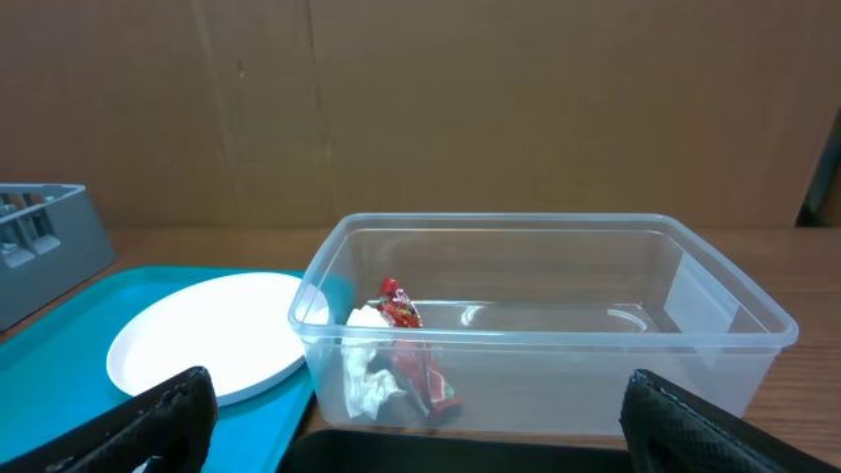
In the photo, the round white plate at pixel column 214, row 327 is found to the left of the gripper.
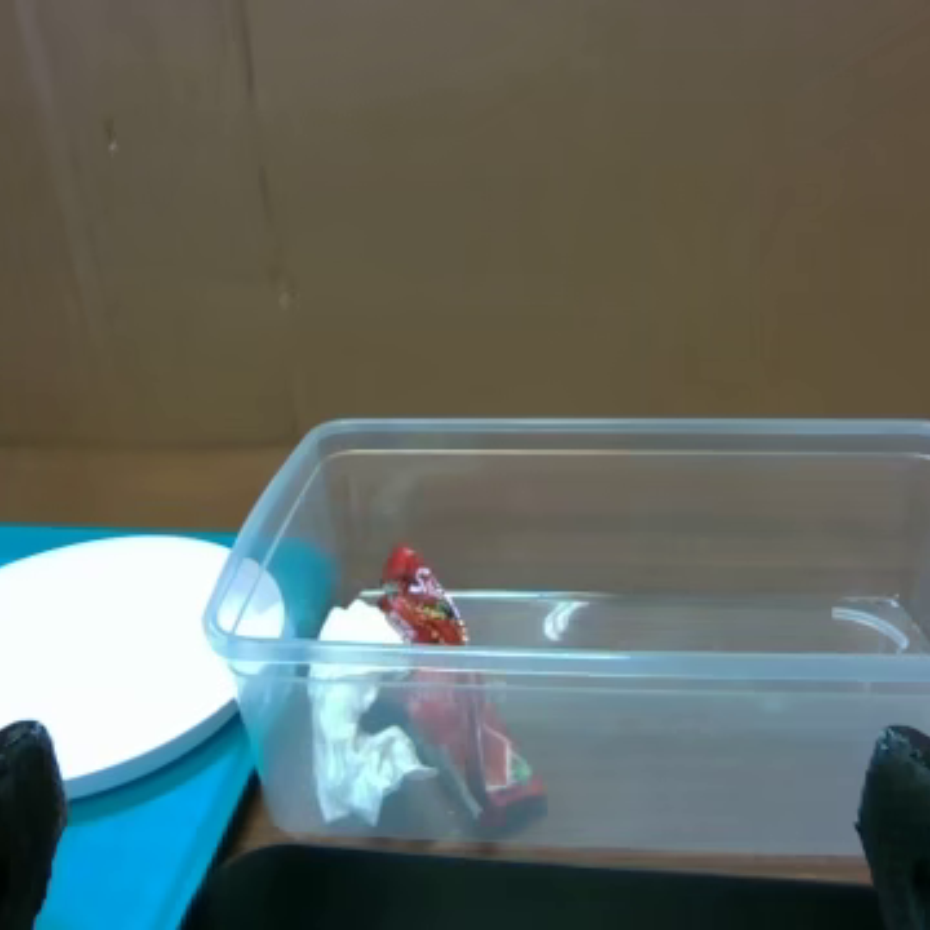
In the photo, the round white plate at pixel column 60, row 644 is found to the left of the gripper.
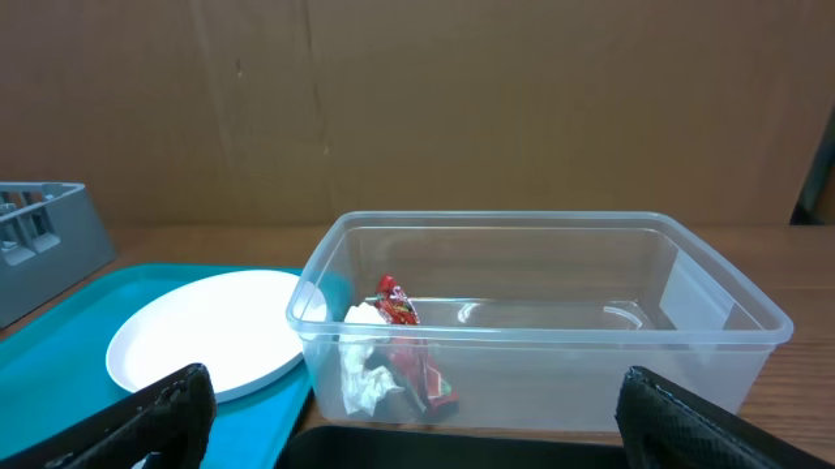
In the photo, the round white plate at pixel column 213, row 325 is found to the left of the gripper.
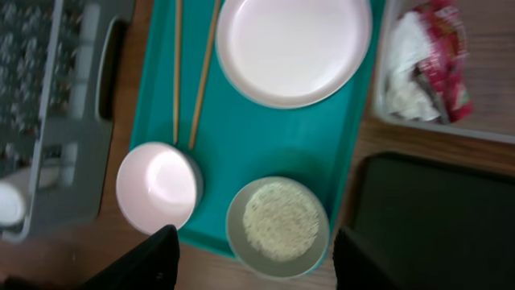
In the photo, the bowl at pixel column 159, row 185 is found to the left of the gripper.
